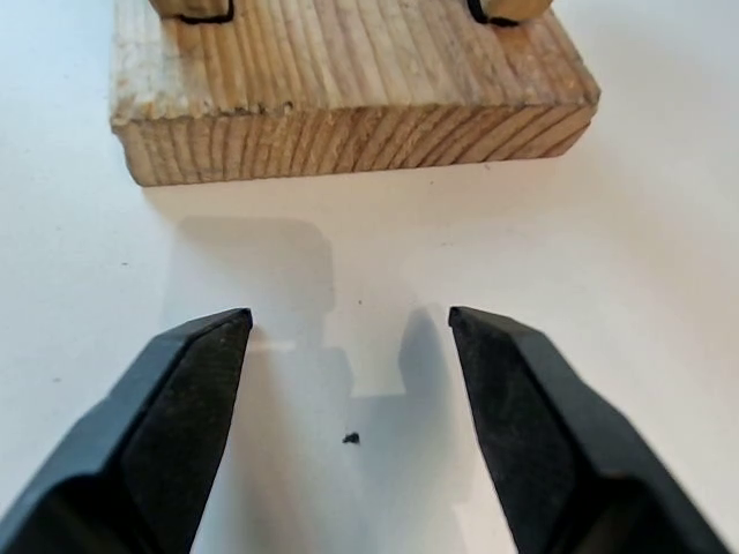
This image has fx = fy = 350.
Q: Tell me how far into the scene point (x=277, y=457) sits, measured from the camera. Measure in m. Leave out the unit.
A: 0.096
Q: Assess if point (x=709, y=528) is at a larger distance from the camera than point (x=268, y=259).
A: nope
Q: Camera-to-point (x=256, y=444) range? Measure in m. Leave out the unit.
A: 0.096
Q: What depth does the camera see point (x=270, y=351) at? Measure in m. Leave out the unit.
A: 0.106
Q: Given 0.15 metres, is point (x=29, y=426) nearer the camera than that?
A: yep
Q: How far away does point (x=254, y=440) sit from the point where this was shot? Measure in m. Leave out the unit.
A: 0.097
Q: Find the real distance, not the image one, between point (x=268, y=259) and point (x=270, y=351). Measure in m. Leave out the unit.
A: 0.030
